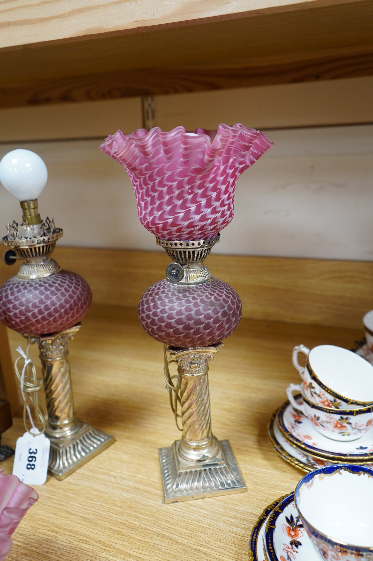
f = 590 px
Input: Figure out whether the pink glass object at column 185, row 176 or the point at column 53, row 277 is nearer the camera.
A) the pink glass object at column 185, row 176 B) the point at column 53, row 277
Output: A
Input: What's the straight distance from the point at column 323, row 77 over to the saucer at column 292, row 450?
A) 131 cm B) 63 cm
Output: B
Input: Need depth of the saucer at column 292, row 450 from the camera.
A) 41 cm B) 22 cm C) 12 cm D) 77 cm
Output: D
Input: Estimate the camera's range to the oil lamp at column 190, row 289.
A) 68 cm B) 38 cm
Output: A
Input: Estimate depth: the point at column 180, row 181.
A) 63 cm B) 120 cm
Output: A
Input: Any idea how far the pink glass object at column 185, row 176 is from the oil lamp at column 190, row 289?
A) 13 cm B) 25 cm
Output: A
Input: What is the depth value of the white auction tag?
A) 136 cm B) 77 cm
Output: B
